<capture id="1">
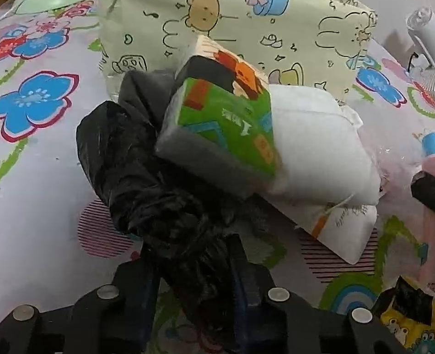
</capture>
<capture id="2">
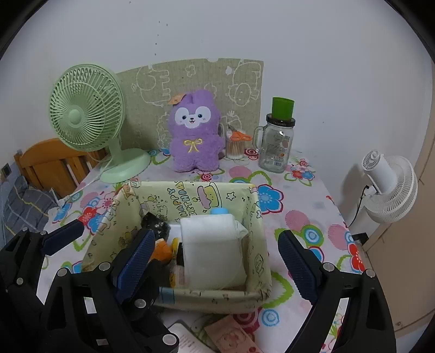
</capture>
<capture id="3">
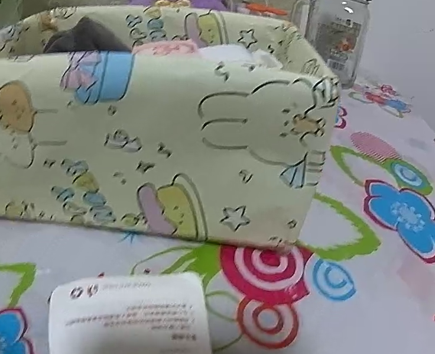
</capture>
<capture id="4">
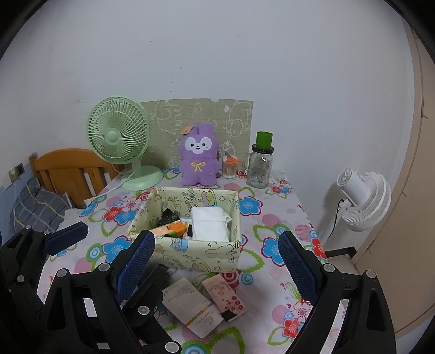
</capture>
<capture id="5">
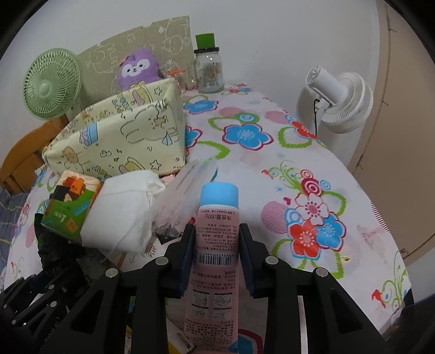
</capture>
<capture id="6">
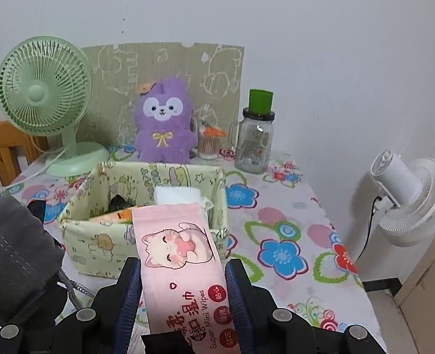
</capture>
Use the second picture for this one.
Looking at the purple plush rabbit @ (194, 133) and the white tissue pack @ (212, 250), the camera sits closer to the white tissue pack.
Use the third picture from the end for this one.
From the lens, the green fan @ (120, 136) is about 401 millimetres away.
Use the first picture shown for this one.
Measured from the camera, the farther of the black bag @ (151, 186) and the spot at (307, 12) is the spot at (307, 12).
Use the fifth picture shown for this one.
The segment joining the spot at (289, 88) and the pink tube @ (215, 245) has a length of 743 millimetres.
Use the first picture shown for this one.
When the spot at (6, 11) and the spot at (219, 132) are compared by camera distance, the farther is the spot at (6, 11).
